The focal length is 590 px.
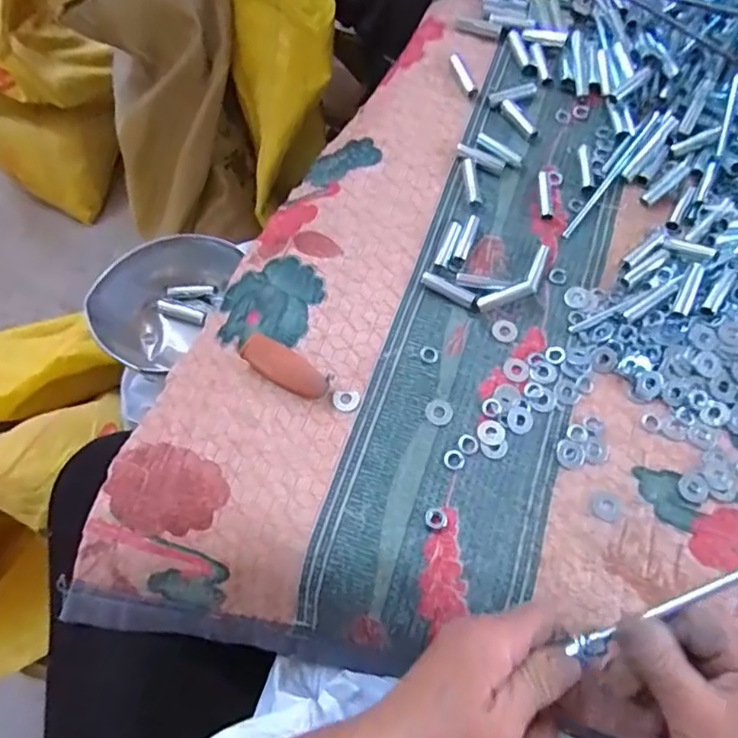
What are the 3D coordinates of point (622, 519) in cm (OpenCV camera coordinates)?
(16.6, 9.9, 37.7)

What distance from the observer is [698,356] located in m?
0.41

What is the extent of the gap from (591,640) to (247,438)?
24.3cm

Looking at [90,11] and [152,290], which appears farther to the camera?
[90,11]

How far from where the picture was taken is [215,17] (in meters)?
0.72

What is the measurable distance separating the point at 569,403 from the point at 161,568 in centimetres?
30.1

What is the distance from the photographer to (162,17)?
0.76 metres

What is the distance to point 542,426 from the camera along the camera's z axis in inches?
15.99

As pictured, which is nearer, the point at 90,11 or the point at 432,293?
the point at 432,293

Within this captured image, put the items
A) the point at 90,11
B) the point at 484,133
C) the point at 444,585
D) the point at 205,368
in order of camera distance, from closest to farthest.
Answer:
the point at 444,585
the point at 205,368
the point at 484,133
the point at 90,11

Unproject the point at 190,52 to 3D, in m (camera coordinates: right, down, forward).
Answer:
(-0.226, -0.400, 0.754)

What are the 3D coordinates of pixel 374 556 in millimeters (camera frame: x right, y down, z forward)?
(4, 119, 370)

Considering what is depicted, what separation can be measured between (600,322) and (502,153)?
0.17m

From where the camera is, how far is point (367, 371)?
0.42 m

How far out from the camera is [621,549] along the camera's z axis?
370mm

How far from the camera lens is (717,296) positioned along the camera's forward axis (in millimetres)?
415

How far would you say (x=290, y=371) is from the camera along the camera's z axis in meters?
0.41

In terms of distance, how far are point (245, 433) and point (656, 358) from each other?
0.973ft

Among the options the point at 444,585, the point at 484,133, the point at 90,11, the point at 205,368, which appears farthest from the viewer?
the point at 90,11

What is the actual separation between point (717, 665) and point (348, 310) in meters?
0.31

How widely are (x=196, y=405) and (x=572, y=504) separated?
27.2 centimetres

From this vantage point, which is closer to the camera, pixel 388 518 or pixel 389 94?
pixel 388 518

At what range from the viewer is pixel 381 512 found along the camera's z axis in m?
0.38
